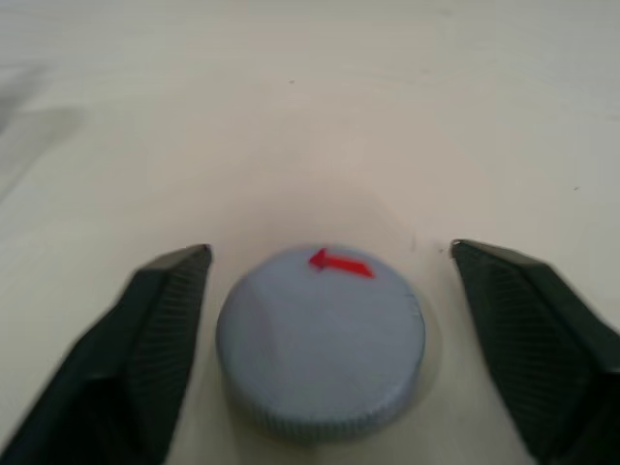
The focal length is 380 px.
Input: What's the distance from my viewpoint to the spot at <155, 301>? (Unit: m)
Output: The camera is 0.066 meters from the spot at <155, 301>.
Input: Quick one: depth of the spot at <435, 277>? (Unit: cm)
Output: About 10.8 centimeters from the camera.
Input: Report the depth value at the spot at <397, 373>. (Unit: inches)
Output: Around 2.9 inches.
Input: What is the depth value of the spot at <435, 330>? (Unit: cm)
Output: Maybe 9.7 centimeters.
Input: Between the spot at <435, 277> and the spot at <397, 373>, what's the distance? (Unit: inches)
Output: They're about 1.6 inches apart.
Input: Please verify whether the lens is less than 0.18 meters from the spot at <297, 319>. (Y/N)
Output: Y
